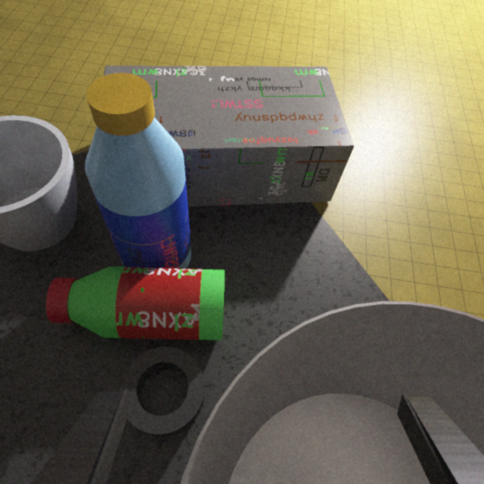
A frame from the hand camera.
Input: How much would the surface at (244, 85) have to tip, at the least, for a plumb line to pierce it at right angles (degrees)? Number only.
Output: 0
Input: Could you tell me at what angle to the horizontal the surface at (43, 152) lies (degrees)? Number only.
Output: 79
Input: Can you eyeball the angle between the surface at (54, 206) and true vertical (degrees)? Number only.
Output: 8
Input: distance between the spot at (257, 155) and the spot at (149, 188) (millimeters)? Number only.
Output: 111
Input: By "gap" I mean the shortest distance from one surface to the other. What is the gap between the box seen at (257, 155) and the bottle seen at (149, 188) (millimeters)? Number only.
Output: 18
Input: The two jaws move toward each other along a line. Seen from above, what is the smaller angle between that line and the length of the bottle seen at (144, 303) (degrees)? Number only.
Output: 0
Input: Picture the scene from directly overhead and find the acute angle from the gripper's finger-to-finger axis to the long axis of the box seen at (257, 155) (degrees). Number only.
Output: 6
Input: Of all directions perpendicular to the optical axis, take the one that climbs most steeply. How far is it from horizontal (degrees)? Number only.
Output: 32
